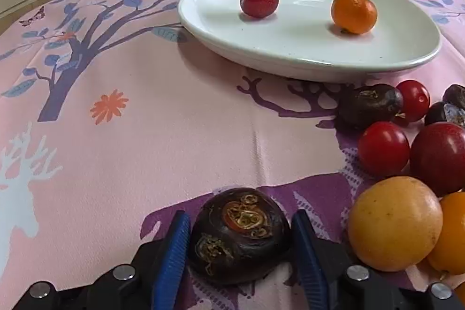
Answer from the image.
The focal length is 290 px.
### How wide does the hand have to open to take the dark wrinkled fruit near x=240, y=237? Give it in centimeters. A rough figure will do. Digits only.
4

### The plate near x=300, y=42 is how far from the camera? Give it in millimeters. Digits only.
241

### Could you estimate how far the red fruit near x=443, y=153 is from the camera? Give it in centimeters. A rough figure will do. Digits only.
12

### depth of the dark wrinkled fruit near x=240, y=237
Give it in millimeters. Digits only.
111

